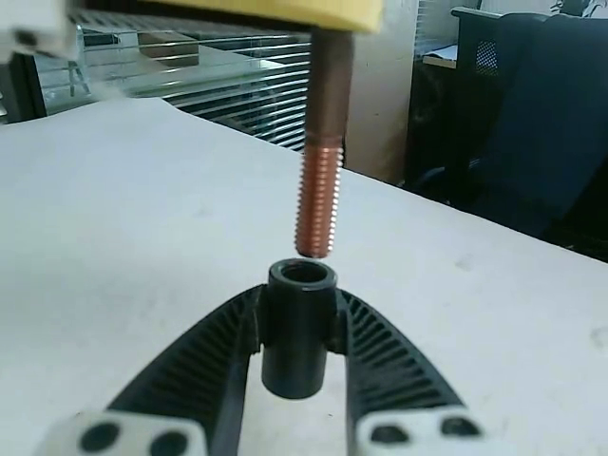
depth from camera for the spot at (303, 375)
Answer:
0.131 m.
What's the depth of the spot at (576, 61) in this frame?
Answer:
0.559 m.
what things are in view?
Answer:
a copper-coloured bolt, a black hollow cylinder, gripper fingers, a white table, window blinds and a dark chair
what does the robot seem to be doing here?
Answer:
it looks like it's lining up the part in its gripper with another part so they can be screwed together.
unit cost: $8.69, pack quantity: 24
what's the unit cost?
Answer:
the unit cost is $8.69.
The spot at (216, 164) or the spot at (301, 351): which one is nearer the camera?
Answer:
The spot at (301, 351).
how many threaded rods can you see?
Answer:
there's one threaded rod.
